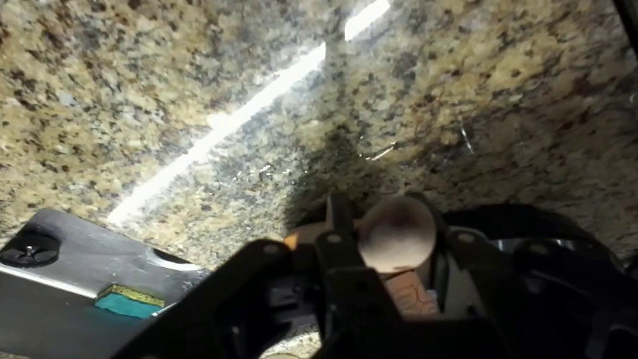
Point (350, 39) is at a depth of 246 millimeters.
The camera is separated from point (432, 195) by 363 millimeters.
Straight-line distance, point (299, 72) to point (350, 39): 36 millimeters.
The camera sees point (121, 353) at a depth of 81 millimeters.
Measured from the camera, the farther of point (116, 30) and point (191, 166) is point (191, 166).
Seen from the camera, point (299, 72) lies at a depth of 261 millimeters.
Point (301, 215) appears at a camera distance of 378 millimeters.
